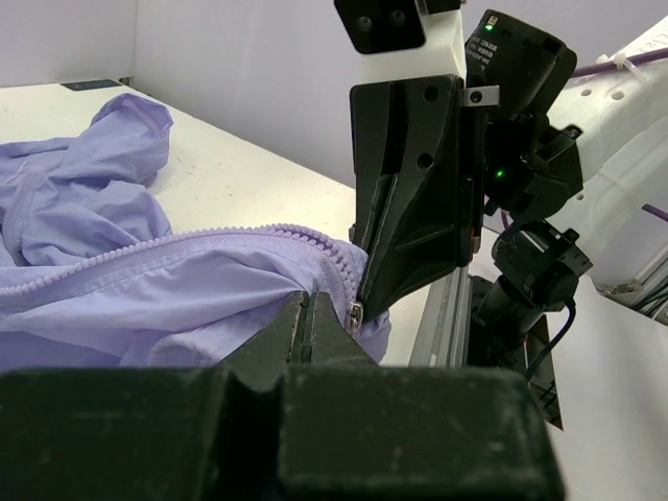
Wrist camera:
[request] Is it the spot at pixel (146, 329) or the small metal zipper slider at (356, 316) that's closer to the camera?
[reply] spot at pixel (146, 329)
[request] Estimate how far from the lens the spot at pixel (429, 354) is. Use cm. Just the number.
[reply] 44.3
[request] How far into the scene is the spot at pixel (225, 64), counting from the camera? Use cm. Just the number.
[reply] 76.4
[request] What's the distance to the spot at pixel (451, 340) from the camera position? Use cm. Just the number.
[reply] 46.8
[request] Quick one: depth of the spot at pixel (467, 234)? Use cm. Just the number.
[reply] 21.9
[request] Give me the depth of the spot at pixel (448, 284). Use cm. Just the number.
[reply] 56.6
[request] How far away from the viewer does the spot at pixel (549, 403) sit? Use cm. Just the number.
[reply] 44.4
